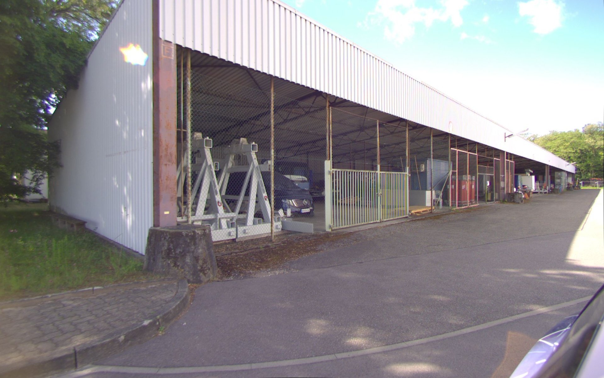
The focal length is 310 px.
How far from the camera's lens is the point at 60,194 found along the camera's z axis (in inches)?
502

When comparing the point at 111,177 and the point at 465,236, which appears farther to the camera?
the point at 465,236

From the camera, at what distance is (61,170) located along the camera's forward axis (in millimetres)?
12607

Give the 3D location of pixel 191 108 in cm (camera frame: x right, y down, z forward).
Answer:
(-210, -145, 614)

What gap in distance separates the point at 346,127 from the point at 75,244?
55.1 feet

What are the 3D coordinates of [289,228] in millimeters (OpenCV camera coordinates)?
(-225, 1147, 8731)

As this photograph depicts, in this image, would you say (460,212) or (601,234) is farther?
(460,212)

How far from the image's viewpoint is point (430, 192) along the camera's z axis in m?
16.0

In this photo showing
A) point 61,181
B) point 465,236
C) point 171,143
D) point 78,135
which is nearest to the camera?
point 171,143

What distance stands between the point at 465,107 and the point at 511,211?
578cm

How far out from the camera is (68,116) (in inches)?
452

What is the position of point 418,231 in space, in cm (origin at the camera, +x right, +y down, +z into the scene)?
(364, 136, 946)

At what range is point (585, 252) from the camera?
695cm

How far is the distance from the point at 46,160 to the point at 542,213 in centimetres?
2201

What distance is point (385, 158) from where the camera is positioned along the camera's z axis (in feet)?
128

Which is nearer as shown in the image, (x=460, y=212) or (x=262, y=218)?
(x=262, y=218)

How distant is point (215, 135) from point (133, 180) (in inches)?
562

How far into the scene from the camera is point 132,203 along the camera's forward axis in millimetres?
6592

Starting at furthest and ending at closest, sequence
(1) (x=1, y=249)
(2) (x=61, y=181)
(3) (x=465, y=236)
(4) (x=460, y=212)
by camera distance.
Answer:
(4) (x=460, y=212) > (2) (x=61, y=181) > (3) (x=465, y=236) > (1) (x=1, y=249)

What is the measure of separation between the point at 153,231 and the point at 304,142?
19.6m

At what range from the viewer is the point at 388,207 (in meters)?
11.7

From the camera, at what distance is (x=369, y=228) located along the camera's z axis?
978 cm

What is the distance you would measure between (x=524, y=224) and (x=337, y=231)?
7392mm
